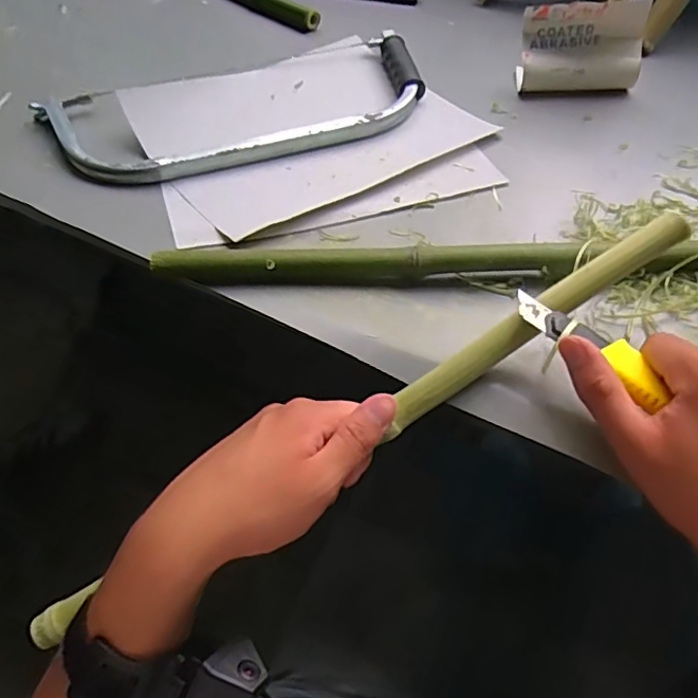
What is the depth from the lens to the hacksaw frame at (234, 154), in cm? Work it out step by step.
Edge pixels: (59, 147), (421, 75)
Actual size across the line of sight ≈ 33.7 cm
Size in pixels = √((421 - 59)² + (147 - 75)²) = 369 px
Focal length ≈ 590 px
Depth = focal length · actual size / size in pixels = 590 · 33.7 / 369 = 53.9 cm
